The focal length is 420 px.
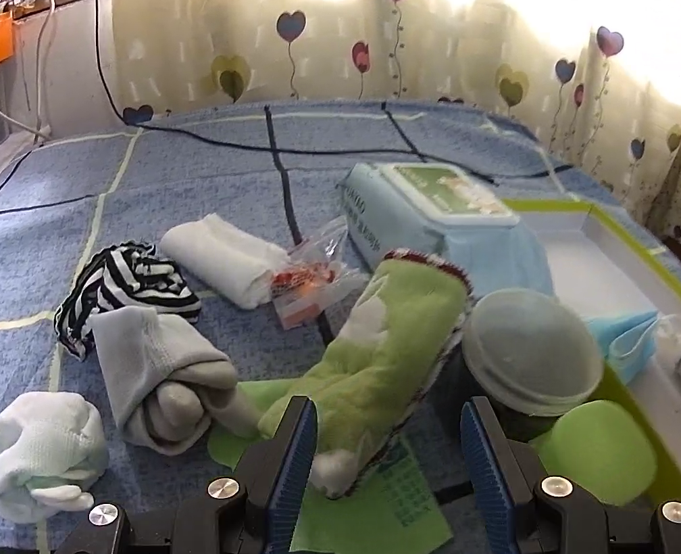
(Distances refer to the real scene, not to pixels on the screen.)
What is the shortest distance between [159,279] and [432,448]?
16.6cm

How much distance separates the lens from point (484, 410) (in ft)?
0.338

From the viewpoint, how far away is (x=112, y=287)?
7.27 inches

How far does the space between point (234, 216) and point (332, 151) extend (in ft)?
0.569

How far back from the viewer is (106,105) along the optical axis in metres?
0.510

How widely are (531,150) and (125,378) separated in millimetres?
499

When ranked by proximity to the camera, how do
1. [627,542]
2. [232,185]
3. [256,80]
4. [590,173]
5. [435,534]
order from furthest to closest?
[590,173], [256,80], [232,185], [435,534], [627,542]

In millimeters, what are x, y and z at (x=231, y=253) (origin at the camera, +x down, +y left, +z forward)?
(-15, 68, 251)

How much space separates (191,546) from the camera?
0.059 metres

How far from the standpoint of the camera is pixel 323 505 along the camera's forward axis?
162mm

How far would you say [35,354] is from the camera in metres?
0.205

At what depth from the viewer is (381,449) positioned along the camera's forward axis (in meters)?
0.160

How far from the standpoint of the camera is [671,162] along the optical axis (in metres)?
0.734

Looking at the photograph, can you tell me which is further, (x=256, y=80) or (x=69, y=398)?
(x=256, y=80)

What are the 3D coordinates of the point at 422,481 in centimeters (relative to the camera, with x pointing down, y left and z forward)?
(9.4, -3.6, 17.2)

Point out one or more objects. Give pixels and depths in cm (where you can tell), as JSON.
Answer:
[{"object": "green jar", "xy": [597, 450], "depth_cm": 12.8}, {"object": "bed", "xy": [51, 186], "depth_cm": 35.5}, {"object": "small clear packet", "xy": [313, 281]}, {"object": "flat green cloth", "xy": [388, 532], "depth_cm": 15.5}]

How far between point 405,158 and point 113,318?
1.194 feet
